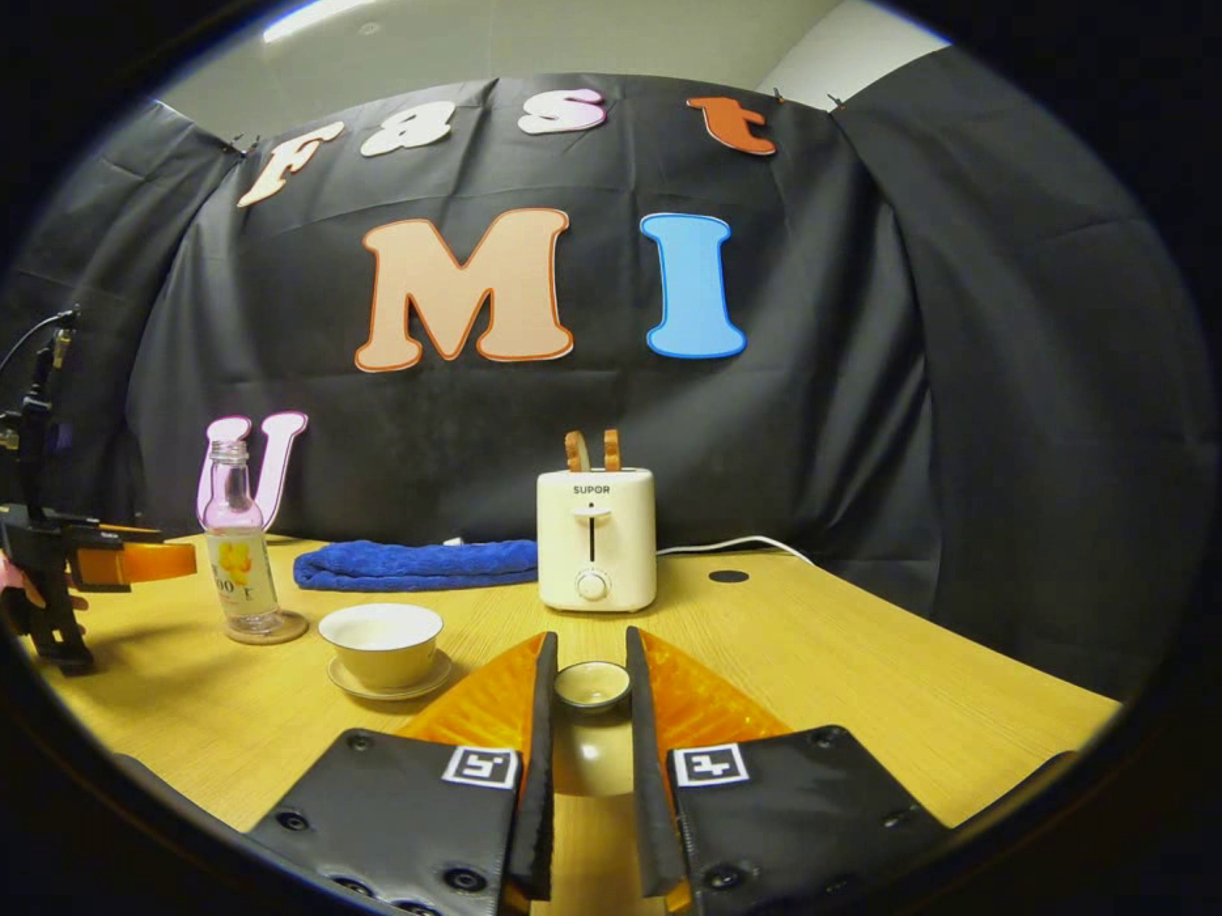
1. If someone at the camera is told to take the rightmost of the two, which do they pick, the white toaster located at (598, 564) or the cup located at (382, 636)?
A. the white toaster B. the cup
A. the white toaster
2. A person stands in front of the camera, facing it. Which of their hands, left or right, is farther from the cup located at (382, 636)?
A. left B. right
A. left
